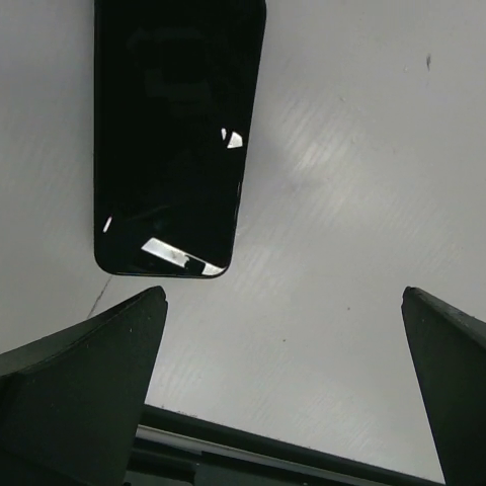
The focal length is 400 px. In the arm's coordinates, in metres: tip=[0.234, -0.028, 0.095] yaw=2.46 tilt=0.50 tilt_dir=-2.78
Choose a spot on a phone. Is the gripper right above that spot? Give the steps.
Phone: at (176, 61)
Spot straight below the gripper: (245, 216)
Offset right in the picture ≈ -0.029 m
Offset up in the picture ≈ 0.078 m
Picture right, in the arm's axes = (cos(yaw), sin(yaw)) = (cos(2.46), sin(2.46)) = (-0.777, 0.630)
Picture up, in the arm's axes = (-sin(yaw), cos(yaw)) = (-0.630, -0.777)
Move = offset right × picture right + offset up × picture up = -0.029 × (-0.777, 0.630) + 0.078 × (-0.630, -0.777) = (-0.027, -0.079) m
Goal = tip + move = (0.234, -0.028) + (-0.027, -0.079) = (0.207, -0.107) m
Length of the move = √((-0.027)² + (-0.079)²) = 0.083 m
Lined up (within 0.02 m)? 0.083 ≥ 0.02, so no
